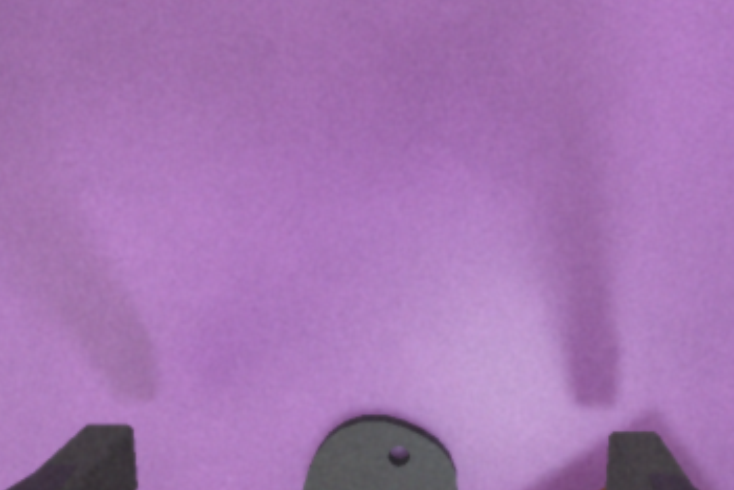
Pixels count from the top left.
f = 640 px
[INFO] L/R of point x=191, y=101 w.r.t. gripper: Left.
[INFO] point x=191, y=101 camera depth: 10.9 centimetres.
